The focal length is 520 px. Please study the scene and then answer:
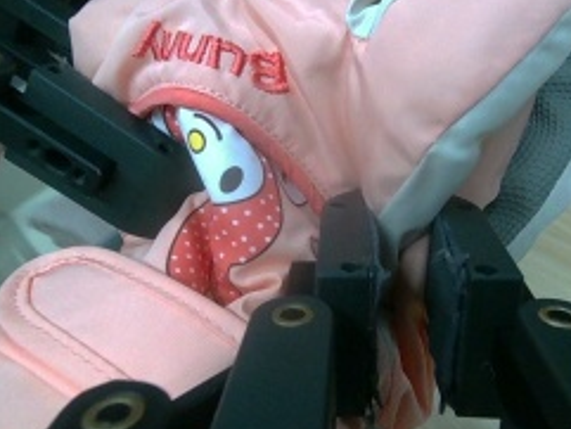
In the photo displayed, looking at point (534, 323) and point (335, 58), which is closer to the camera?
point (534, 323)

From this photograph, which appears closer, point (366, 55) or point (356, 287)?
point (356, 287)

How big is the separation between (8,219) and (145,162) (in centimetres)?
33.8

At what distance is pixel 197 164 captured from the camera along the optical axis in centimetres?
9.7

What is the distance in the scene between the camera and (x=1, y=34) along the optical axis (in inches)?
5.38

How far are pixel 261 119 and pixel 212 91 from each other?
0.01 metres

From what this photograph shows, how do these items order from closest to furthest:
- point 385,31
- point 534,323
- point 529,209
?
point 534,323 < point 385,31 < point 529,209

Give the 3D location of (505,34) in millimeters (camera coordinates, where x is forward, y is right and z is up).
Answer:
(81, 36, 30)

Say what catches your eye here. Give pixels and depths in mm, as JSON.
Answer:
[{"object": "glove", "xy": [377, 36], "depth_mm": 93}]

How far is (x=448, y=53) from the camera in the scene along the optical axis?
0.09m

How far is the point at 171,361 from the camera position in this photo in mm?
88

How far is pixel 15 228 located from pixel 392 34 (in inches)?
14.72

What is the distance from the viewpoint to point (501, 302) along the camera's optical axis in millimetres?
72

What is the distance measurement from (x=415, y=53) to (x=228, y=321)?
5.8 centimetres

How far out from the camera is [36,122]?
10.8 cm

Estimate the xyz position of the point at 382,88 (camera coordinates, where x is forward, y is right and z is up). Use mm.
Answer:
(93, 18, 23)

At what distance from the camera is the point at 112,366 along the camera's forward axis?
87 mm

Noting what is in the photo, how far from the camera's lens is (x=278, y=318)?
2.70 inches
